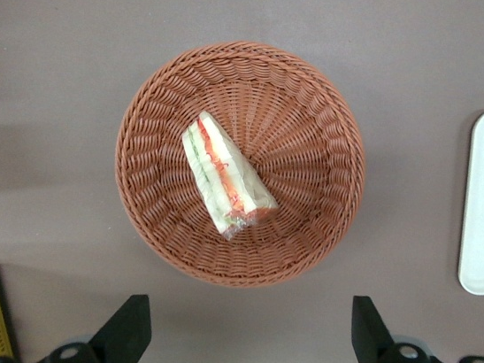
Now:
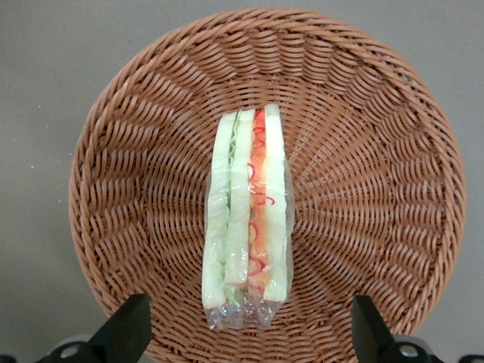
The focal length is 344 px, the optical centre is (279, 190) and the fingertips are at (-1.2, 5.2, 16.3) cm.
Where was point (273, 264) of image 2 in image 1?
[241, 194]
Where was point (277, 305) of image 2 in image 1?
[254, 213]
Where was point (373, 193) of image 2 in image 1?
[308, 140]
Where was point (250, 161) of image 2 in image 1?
[206, 151]
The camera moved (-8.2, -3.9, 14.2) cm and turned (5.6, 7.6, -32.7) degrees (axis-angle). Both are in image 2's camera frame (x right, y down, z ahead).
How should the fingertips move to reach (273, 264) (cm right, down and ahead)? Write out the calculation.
Same point in image 1: (241, 194)
Lens distortion: small
With the camera's turn undone = (241, 194) rotated by (-5.6, -7.6, 32.7) degrees = (191, 192)
Parallax in x = 191 - 273 = -82 px
Pixels from centre = 191 - 279 = -88 px
Depth = (focal length · move right - pixels from centre · move ahead) / parallax = (344 · (-8.2) - (-88) · 14.2) / (-82) = (-2820.8 - (-1249.6)) / (-82) = -1571.2 / (-82) = 19.2 cm
Right of the camera = (x - centre x) · depth / focal length = (273 - 279) · 19.2 / 344 = -0.3 cm
Down from the camera = (y - centre y) · depth / focal length = (264 - 190) · 19.2 / 344 = 4.1 cm
From the fingertips = (right, down, depth) - fingertips = (-0.3, 4.1, 19.2) - (-1.2, 5.2, 16.3) = (0.9, -1.1, 2.9) cm
Between the fingers? no
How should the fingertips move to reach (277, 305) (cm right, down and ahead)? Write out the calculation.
Same point in image 1: (254, 213)
Lens distortion: small
With the camera's turn undone = (254, 213) rotated by (-5.6, -7.6, 32.7) degrees = (191, 215)
Parallax in y = 215 - 305 = -90 px
Pixels from centre = 215 - 190 = 25 px
Depth = (focal length · move down - pixels from centre · move ahead) / parallax = (344 · (-3.9) - 25 · 14.2) / (-90) = (-1341.6 - 355) / (-90) = -1696.6 / (-90) = 18.9 cm
Right of the camera = (x - centre x) · depth / focal length = (277 - 279) · 18.9 / 344 = -0.1 cm
Down from the camera = (y - centre y) · depth / focal length = (305 - 190) · 18.9 / 344 = 6.3 cm
From the fingertips = (right, down, depth) - fingertips = (-0.1, 6.3, 18.9) - (-1.2, 5.2, 16.3) = (1.1, 1.1, 2.6) cm
Between the fingers? no
